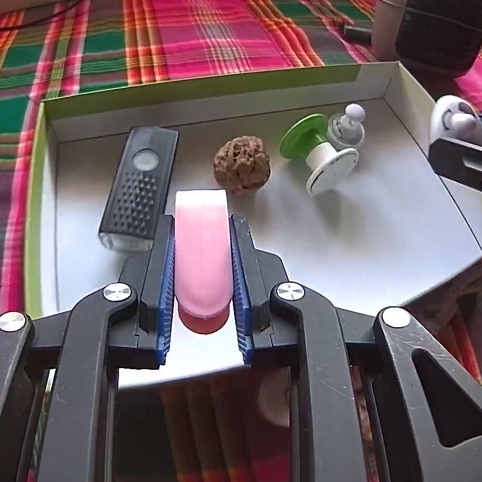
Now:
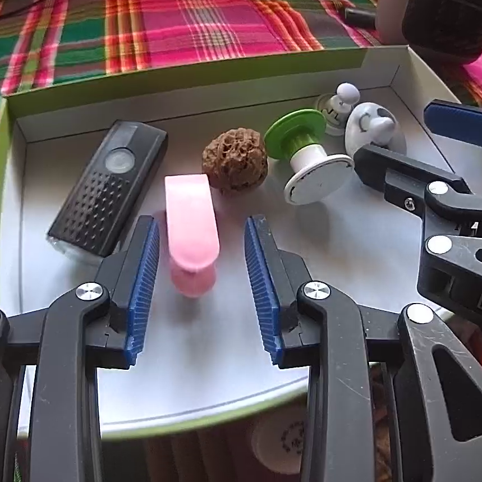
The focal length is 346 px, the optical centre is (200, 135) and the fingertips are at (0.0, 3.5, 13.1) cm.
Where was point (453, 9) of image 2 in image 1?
[443, 27]
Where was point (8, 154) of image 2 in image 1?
[45, 152]
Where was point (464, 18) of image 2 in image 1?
[453, 35]
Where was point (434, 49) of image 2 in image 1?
[425, 64]
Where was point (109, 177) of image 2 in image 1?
[141, 174]
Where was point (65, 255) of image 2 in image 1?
[107, 246]
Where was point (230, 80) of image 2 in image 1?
[240, 92]
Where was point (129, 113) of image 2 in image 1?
[152, 118]
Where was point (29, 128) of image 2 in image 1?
[62, 130]
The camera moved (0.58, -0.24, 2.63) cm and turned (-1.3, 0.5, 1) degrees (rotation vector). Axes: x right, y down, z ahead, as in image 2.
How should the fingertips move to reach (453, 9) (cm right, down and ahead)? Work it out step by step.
In image 1: (443, 27)
Lens distortion: too large to triangulate
Depth: about 19.8 cm
Right of the camera: about 19.2 cm
Down from the camera: about -9.6 cm
From the fingertips = (right, down, depth) - fingertips = (19.2, -9.6, 19.8) - (0.0, 3.5, 13.1) = (19.2, -13.1, 6.7) cm
Between the fingers? no
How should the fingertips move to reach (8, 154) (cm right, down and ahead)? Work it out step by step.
In image 1: (45, 152)
Lens distortion: too large to triangulate
Depth: about 14.0 cm
Right of the camera: about -8.7 cm
Down from the camera: about 0.8 cm
From the fingertips = (right, down, depth) - fingertips = (-8.7, 0.8, 14.0) - (0.0, 3.5, 13.1) = (-8.7, -2.7, 0.9) cm
Between the fingers? no
